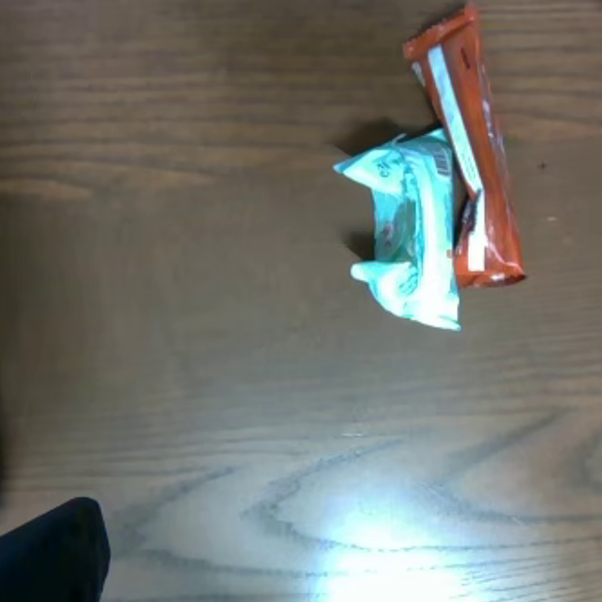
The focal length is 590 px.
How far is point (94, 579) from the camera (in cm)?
9.7
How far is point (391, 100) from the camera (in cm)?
38.2
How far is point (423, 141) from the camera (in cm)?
34.7
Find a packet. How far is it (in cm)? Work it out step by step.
Location: (404, 169)
Opposite edges: (391, 142), (418, 320)
Size in pixels = sqrt((418 - 391)^2 + (320 - 142)^2) = 180 px
True size: about 10.6 cm
Depth = focal length * true size / size in pixels = 590 * 10.6 / 180 = 34.7 cm
